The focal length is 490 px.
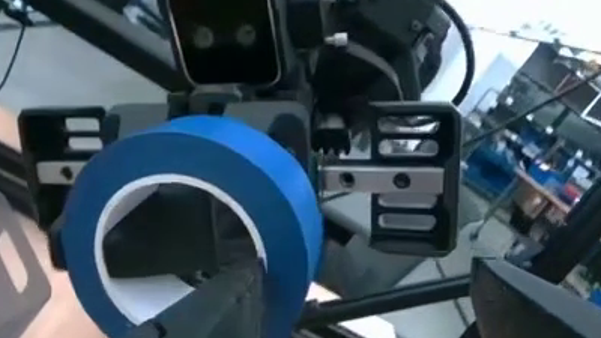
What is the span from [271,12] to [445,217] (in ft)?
0.337

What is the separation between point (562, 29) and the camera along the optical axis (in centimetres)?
427.8

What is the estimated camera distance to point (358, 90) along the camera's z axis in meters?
0.252

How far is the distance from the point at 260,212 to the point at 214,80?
11.8 cm

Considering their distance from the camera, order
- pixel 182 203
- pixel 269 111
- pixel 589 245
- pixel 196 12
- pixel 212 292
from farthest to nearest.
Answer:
pixel 589 245, pixel 196 12, pixel 269 111, pixel 182 203, pixel 212 292

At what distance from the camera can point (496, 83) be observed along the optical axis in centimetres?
459.5

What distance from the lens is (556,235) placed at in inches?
20.53

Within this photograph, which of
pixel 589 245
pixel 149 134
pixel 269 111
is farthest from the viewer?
pixel 589 245

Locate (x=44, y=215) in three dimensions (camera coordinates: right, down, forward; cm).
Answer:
(-11.2, 2.1, 21.6)

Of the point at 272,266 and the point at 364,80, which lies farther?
the point at 364,80

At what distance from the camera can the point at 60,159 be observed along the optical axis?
20.8 cm

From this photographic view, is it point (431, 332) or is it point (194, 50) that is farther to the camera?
point (431, 332)

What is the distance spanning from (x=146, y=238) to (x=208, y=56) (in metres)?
0.103

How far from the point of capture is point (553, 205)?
476.0 centimetres

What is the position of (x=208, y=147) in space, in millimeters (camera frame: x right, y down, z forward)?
(-20, -5, 107)

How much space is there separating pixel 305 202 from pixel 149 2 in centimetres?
86.7

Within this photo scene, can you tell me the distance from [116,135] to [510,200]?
5.324m

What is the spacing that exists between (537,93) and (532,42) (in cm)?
46.9

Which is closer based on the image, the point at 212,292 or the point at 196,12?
the point at 212,292

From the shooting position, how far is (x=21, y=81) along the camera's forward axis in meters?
2.508

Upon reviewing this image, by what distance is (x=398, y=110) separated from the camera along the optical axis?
178 mm

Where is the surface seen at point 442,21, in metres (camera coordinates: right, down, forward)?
(0.074, -0.076, 0.253)

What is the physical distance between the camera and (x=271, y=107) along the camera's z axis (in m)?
0.168
